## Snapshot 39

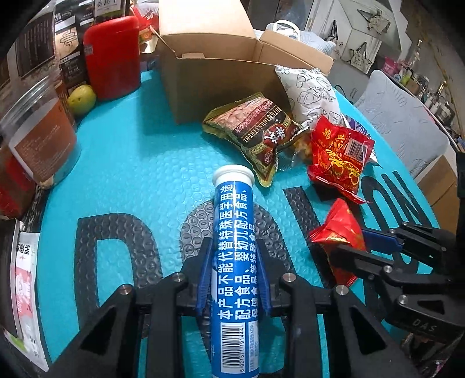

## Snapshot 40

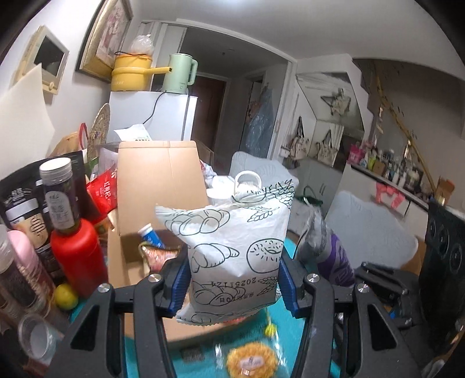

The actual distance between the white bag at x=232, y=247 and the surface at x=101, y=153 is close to 57 centimetres.
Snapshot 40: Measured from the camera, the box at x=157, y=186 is 40 centimetres away.
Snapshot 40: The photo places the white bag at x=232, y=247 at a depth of 9 centimetres.
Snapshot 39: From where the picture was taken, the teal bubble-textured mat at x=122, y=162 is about 16 centimetres away.
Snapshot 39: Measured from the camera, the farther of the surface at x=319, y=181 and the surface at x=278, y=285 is the surface at x=319, y=181.
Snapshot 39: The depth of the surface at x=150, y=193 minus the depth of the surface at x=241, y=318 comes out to 7 centimetres.
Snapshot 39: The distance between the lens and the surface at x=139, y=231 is 12 centimetres.
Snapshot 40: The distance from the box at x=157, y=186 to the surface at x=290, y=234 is 147 centimetres.
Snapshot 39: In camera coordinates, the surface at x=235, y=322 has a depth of 8 centimetres.
